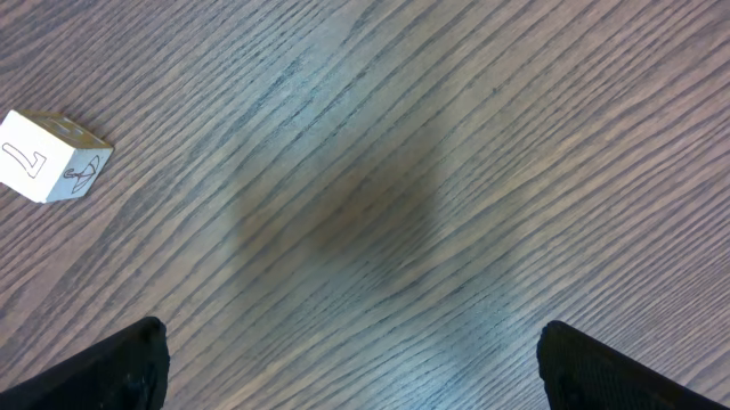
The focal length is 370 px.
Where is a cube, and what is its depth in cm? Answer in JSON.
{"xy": [54, 155], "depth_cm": 15.8}
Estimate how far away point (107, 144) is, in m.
0.187
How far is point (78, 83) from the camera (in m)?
0.182
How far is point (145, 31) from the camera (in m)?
0.180
